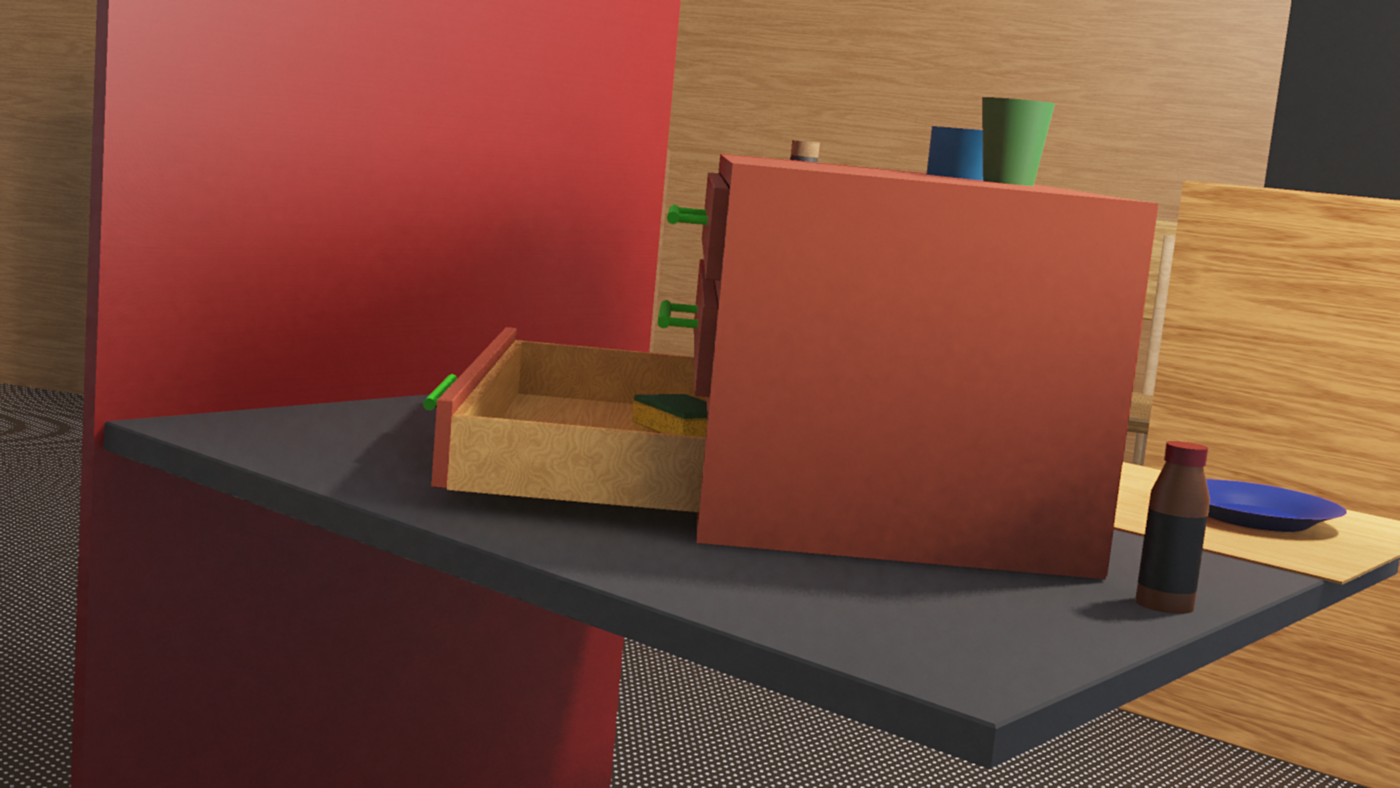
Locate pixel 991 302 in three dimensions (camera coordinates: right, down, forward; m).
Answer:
(0.219, -0.069, 1.220)

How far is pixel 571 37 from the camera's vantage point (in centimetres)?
186.9

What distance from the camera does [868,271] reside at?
1216 mm

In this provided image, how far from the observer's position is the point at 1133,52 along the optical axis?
404.5 cm

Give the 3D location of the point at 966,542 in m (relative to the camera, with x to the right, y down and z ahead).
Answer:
(0.205, 0.114, 1.250)

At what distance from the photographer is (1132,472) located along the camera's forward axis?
1713mm

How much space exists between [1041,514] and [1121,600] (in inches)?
3.49

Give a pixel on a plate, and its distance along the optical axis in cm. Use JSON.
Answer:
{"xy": [1268, 505], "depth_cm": 157.4}

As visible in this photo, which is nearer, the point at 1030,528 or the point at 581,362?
the point at 1030,528

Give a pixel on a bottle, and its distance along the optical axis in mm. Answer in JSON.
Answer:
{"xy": [1175, 531], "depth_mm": 1176}

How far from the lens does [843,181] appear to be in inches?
47.45

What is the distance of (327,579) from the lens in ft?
5.681

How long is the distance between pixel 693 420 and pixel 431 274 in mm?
397

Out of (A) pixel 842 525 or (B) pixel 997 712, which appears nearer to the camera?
(B) pixel 997 712

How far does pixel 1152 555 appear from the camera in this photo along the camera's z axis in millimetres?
1188

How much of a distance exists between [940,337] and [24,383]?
170.34 inches

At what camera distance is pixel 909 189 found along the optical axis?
47.50 inches

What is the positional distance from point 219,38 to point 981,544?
84.7 centimetres

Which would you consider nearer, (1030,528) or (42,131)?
(1030,528)
